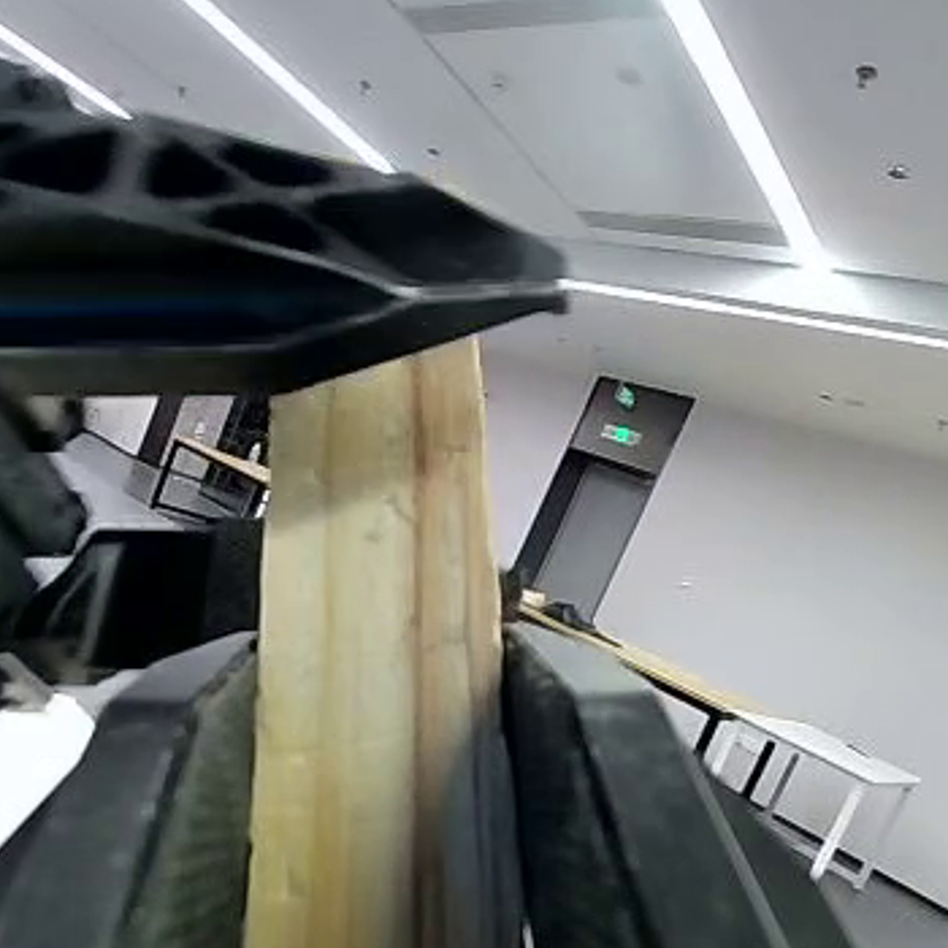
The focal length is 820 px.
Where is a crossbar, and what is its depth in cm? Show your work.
Pixel: (372, 770)
Opposite edges: (255, 742), (499, 742)
Span in the image = 499 - 255 = 244 px
Physical span ~ 2.5 cm
Depth = focal length * physical span / span in the image = 820 * 2.5 / 244 = 8.4 cm
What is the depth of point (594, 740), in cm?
7.0
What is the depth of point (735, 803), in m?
0.062
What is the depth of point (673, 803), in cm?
6.2
